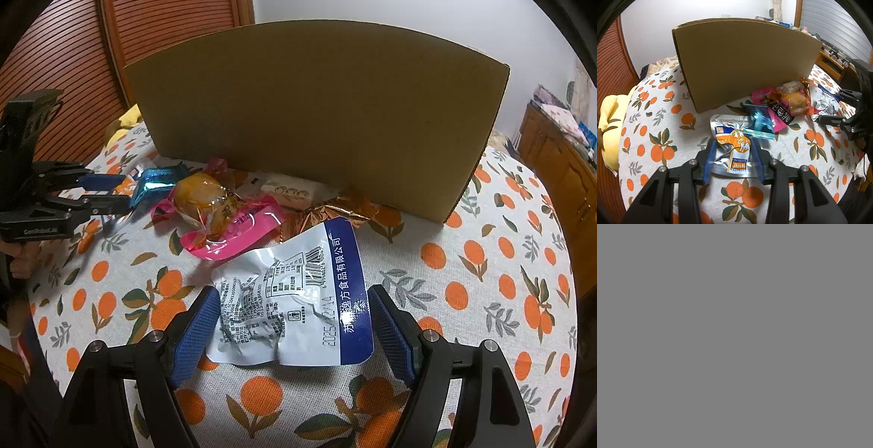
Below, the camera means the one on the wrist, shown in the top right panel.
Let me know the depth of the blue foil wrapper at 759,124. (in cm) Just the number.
12.5
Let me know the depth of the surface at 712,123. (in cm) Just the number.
13.1
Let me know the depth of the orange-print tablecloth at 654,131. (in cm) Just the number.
13.4
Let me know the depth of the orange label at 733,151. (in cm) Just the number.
11.0
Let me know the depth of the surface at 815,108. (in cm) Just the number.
13.9
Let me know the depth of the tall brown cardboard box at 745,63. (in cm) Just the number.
12.3
